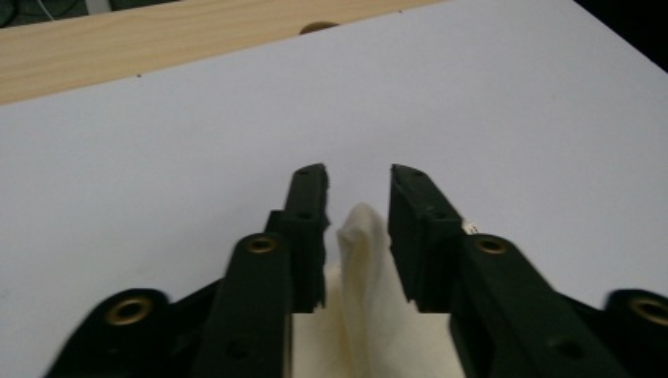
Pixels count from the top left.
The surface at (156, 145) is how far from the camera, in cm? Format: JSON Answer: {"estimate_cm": 18.9}
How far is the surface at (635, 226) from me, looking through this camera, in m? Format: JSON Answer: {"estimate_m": 0.207}
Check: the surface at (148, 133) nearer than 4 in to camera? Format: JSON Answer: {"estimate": false}
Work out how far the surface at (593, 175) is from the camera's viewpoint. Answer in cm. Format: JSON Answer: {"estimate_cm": 22.2}
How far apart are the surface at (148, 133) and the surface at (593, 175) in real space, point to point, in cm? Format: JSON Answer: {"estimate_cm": 27.7}
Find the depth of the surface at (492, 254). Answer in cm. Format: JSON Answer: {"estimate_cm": 7.0}
